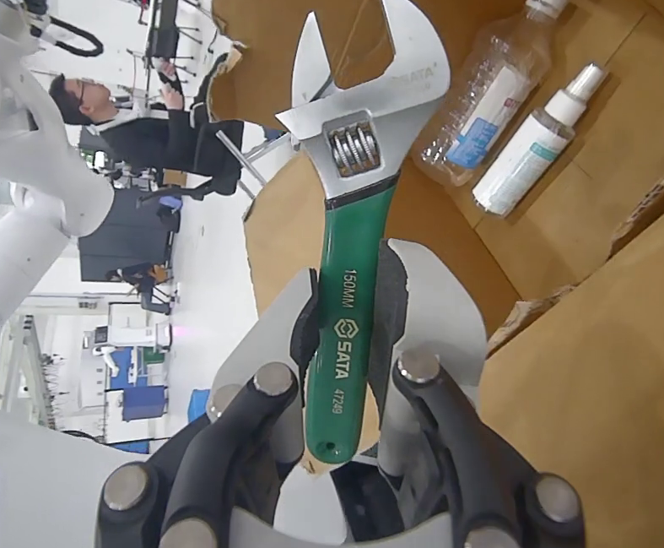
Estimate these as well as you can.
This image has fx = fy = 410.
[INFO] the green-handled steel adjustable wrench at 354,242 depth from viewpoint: 11.6 centimeters.
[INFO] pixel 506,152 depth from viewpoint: 33.9 centimeters.
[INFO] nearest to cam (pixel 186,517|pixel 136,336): Pixel 186,517.
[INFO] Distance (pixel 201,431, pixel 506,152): 34.1 centimeters.
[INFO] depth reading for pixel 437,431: 7.4 centimeters.
